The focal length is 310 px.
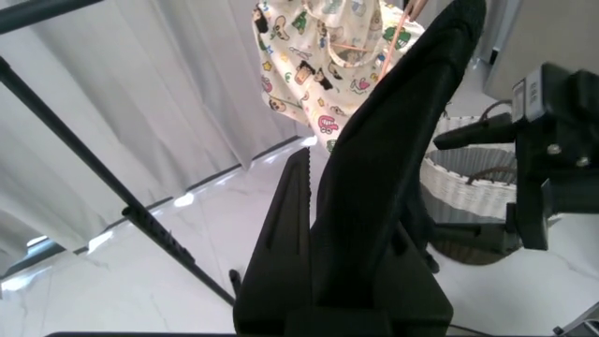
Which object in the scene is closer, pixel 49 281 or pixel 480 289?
pixel 480 289

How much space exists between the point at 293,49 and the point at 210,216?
1.102m

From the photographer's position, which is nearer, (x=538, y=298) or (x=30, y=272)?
(x=538, y=298)

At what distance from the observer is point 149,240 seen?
1.512 m

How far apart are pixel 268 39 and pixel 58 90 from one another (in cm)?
94.4

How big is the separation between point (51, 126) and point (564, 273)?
59.41 inches

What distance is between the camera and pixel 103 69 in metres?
1.182

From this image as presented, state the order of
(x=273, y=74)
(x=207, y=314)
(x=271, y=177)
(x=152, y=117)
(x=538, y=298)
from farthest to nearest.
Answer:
(x=271, y=177)
(x=152, y=117)
(x=207, y=314)
(x=538, y=298)
(x=273, y=74)

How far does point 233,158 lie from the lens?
169.4 centimetres

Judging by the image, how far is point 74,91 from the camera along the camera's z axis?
115.7 centimetres

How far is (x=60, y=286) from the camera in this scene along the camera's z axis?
4.657 ft

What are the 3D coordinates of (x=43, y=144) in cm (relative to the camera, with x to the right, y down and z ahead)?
(-106.3, -10.6, 125.0)

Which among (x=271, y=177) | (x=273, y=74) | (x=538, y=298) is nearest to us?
(x=273, y=74)

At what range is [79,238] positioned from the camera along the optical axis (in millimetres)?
1489

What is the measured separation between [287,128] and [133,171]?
0.831 metres

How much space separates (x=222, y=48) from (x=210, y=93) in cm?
21.2

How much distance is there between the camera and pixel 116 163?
141.2cm

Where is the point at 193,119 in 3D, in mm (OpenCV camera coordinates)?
(-518, -249, 1493)

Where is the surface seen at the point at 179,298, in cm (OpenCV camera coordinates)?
(-50.6, 54.3, 128.2)

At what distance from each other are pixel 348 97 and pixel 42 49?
1.091m

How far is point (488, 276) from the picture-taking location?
109.1 cm

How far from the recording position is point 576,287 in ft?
3.338

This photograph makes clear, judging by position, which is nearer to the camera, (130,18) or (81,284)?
(130,18)
